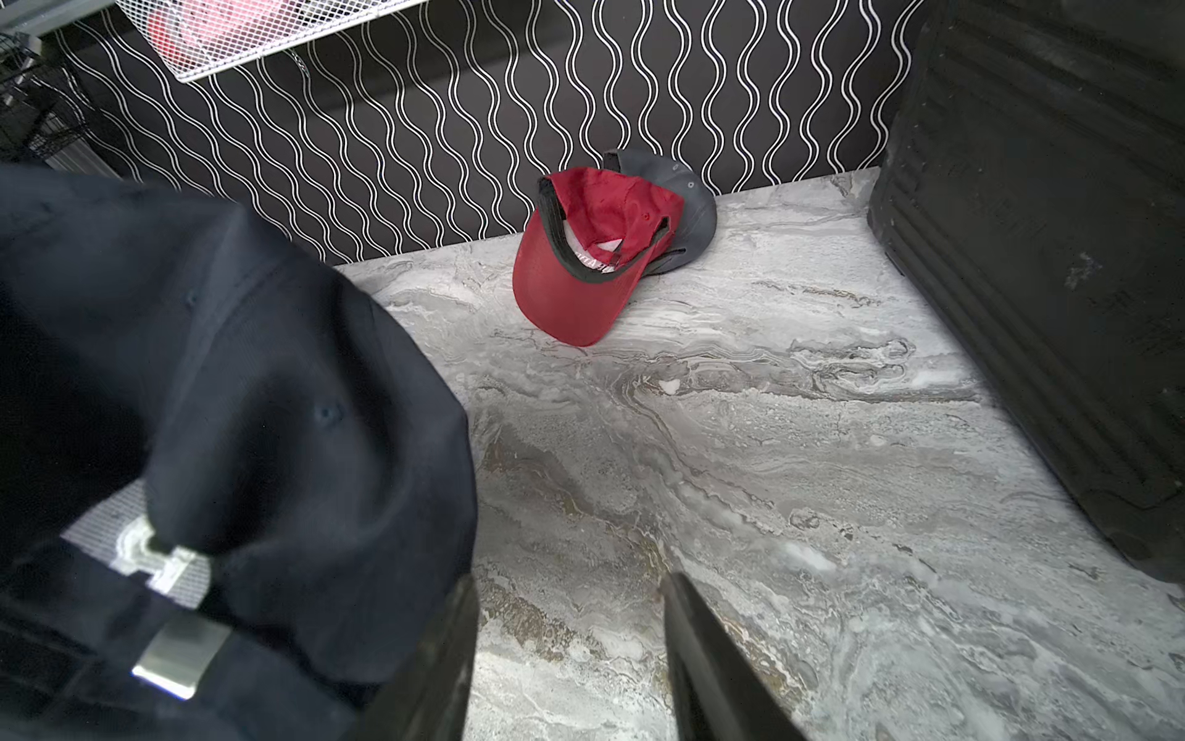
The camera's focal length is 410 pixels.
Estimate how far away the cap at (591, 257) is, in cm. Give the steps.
Actual span ≈ 22.9 cm
Endpoints: (566, 342), (618, 173)
Span in the image = √((618 - 566)² + (342 - 173)²) = 177 px
Distance = focal length × actual span / span in the image = 410 × 22.9 / 177 = 53.0 cm
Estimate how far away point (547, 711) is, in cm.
29.4
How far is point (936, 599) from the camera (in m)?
0.280
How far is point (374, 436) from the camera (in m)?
0.155
